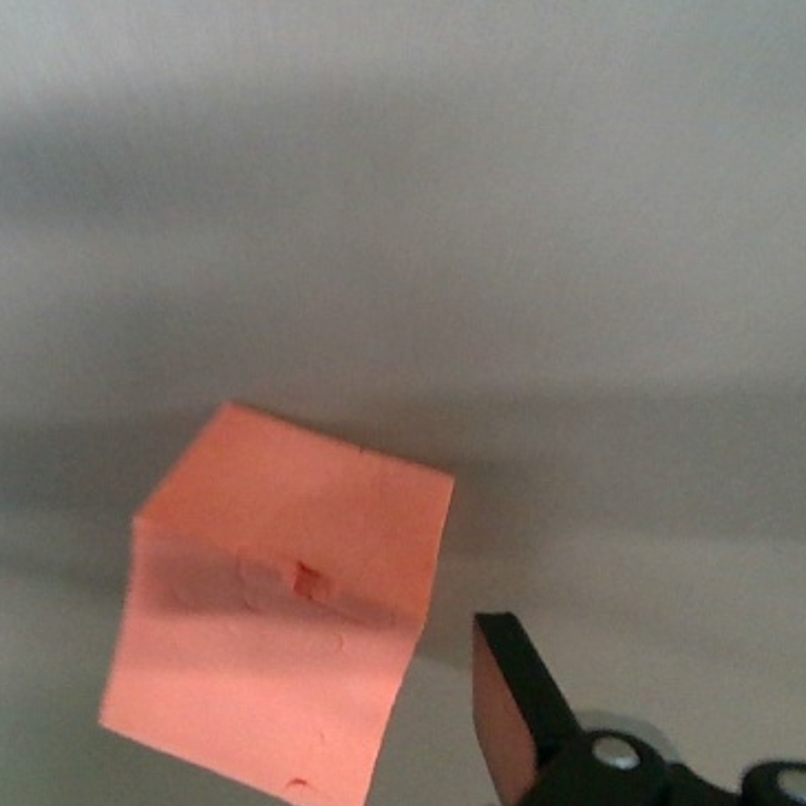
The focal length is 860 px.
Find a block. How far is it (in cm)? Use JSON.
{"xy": [285, 546], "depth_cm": 18.0}
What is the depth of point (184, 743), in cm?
19.7
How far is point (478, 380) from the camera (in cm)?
21.6
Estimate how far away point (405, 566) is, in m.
0.18
